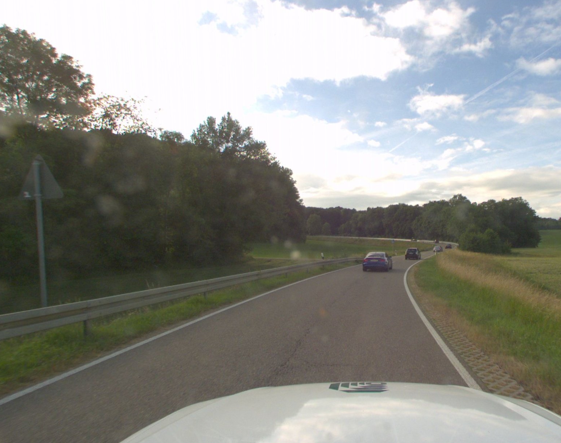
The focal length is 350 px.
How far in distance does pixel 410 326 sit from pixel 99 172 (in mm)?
37953

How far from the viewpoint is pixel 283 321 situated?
296 inches

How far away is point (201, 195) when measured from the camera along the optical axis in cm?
4550

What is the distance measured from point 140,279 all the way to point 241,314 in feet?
105

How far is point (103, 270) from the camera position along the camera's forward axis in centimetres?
3944

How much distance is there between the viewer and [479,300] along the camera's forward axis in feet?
30.9

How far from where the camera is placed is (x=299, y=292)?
12.3 m

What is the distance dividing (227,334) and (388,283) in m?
10.6

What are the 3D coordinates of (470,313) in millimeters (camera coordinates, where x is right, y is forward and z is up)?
(4285, 7123, -2033)

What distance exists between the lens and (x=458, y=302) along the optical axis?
8.81 meters

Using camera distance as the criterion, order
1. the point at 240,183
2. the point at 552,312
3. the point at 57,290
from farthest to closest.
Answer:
the point at 240,183
the point at 57,290
the point at 552,312

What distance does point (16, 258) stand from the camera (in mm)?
36491

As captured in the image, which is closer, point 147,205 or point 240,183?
point 147,205

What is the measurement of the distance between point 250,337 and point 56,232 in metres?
37.9

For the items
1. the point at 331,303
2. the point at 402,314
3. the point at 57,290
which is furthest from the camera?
the point at 57,290

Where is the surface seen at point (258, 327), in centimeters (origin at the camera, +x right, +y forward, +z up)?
(-37, 689, -202)

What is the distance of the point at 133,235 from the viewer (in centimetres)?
4219

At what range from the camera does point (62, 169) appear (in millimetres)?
43181

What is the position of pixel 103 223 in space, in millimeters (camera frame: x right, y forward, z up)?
(-16729, 39044, -379)

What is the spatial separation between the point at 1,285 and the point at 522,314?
39944 mm

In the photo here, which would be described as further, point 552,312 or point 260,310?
point 260,310

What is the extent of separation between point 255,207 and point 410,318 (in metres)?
40.4

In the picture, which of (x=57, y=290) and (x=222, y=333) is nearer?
(x=222, y=333)
